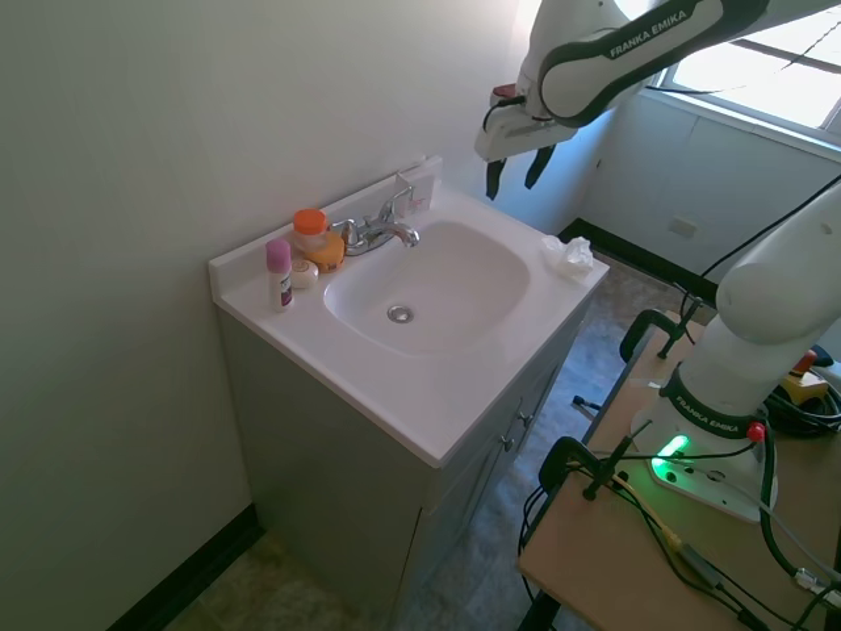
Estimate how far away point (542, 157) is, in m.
0.901
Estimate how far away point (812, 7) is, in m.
0.512
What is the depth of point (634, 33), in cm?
56.8
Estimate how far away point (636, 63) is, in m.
0.582
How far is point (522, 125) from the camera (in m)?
0.801
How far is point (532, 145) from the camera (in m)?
0.850
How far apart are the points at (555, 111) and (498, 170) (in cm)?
20.8
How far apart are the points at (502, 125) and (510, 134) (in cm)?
3.4
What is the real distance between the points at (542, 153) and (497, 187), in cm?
9.8
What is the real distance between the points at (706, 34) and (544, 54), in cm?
23.2
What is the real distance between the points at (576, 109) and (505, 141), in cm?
17.7
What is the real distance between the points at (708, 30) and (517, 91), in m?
0.298
